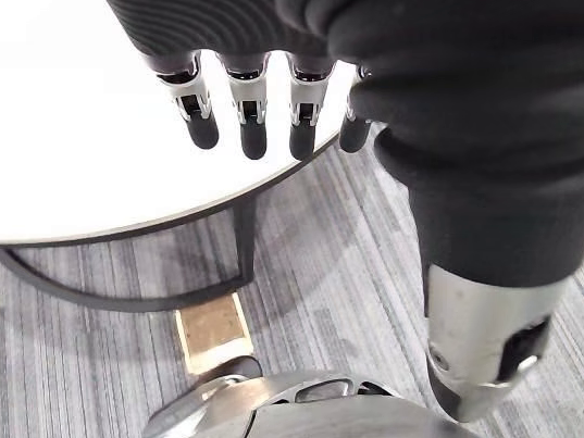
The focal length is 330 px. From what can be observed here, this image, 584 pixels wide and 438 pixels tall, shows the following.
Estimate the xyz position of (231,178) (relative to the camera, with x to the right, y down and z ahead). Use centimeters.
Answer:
(-4.8, -3.2, 26.2)

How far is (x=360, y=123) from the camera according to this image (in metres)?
0.161

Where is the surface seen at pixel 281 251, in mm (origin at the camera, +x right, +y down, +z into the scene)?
(-20, 62, 613)

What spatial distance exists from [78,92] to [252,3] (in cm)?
27.7

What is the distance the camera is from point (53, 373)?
21.87 inches

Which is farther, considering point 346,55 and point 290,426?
point 290,426

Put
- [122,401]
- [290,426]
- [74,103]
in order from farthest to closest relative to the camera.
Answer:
[122,401] → [74,103] → [290,426]

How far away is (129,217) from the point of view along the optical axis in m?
0.239

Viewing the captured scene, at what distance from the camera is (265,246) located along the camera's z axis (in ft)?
2.010

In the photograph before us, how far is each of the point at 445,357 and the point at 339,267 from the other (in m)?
0.526

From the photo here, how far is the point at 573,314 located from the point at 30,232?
84.1 cm

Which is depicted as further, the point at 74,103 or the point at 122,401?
the point at 122,401

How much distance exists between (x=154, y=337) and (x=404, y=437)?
1.761ft

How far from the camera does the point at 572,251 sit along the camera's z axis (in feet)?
0.220

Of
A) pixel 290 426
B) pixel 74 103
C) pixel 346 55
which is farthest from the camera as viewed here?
pixel 74 103

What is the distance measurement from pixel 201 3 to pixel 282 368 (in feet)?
1.788

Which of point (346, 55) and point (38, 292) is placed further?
point (38, 292)

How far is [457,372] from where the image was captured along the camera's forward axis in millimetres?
98

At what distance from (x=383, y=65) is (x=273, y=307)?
1.792 ft

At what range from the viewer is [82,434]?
20.67 inches

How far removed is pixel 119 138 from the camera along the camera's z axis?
0.266 meters

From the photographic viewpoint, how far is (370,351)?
1.851 ft

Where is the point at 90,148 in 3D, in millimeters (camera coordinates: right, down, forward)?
(-158, -55, 260)
